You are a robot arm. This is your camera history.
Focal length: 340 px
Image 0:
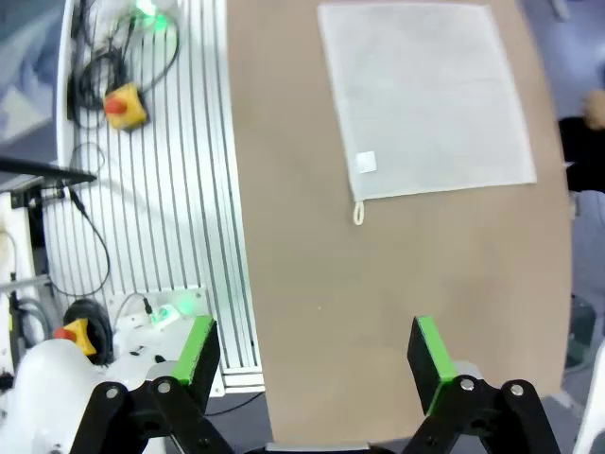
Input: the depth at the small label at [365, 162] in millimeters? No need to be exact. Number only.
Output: 513
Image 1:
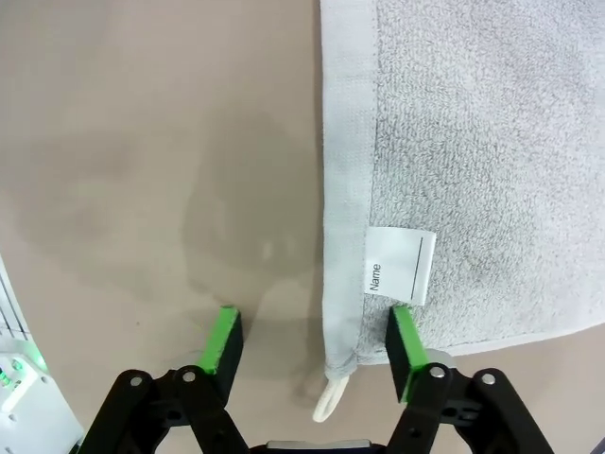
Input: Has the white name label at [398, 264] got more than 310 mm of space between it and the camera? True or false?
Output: false
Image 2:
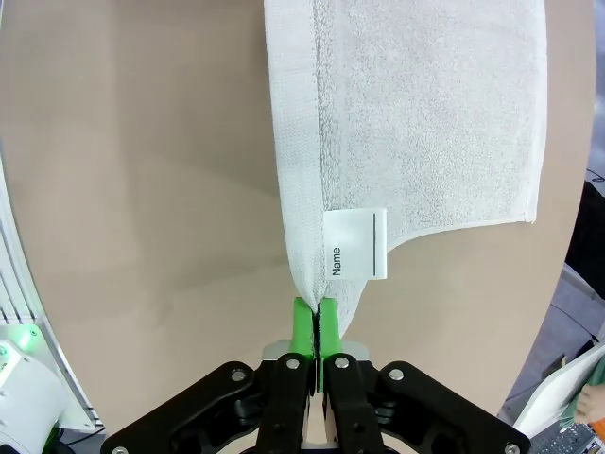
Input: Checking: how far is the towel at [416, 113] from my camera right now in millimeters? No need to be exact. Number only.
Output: 243
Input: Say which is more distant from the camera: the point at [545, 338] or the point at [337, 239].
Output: point at [545, 338]
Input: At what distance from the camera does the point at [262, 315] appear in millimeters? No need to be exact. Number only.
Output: 284
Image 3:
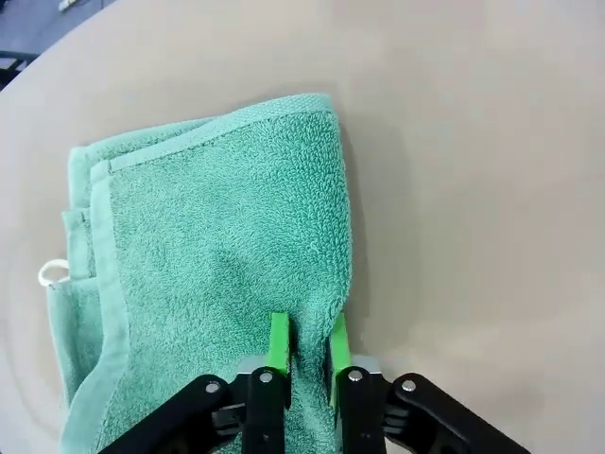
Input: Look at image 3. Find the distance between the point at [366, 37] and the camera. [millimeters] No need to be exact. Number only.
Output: 142
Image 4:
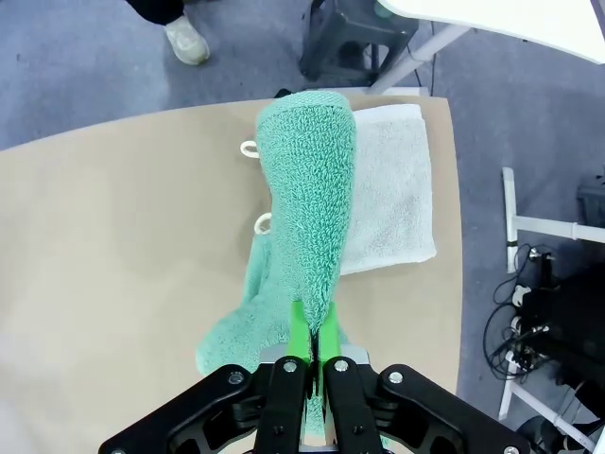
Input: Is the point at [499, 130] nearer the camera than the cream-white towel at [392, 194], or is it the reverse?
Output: cream-white towel at [392, 194]
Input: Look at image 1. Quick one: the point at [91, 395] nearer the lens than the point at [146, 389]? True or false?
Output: false
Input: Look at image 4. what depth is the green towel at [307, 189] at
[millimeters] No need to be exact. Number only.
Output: 133
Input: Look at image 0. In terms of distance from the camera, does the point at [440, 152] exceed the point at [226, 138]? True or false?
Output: false
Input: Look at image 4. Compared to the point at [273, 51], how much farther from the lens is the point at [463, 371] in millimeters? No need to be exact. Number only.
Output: 296
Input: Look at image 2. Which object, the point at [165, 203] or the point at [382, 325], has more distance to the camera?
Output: point at [382, 325]
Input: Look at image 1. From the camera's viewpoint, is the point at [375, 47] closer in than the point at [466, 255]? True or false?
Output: true
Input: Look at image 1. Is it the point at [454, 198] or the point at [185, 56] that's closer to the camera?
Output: point at [185, 56]
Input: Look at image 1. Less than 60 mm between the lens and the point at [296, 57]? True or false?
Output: false
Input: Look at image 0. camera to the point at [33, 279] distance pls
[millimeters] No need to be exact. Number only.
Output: 611
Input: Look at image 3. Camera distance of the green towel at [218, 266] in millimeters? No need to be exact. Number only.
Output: 147
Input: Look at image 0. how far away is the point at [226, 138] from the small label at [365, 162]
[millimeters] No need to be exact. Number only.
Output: 298
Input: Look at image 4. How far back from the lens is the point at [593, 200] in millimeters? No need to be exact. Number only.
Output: 1417
